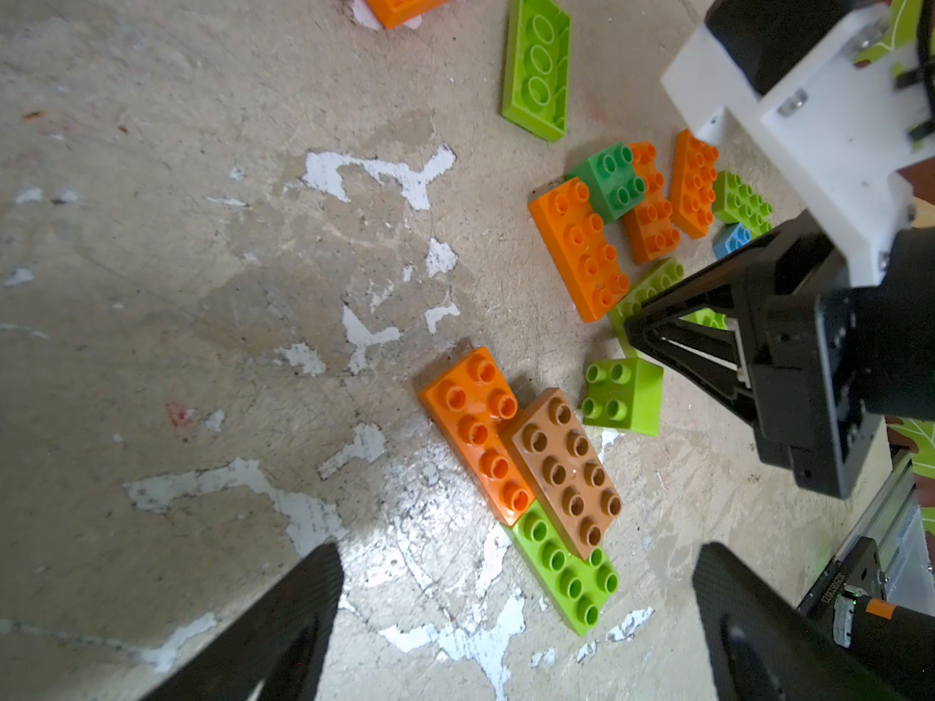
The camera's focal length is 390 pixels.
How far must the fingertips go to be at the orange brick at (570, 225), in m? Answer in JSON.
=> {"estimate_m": 0.15}
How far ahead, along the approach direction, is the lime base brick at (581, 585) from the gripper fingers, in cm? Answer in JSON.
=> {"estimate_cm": 5}
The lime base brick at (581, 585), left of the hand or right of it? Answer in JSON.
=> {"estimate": "right"}
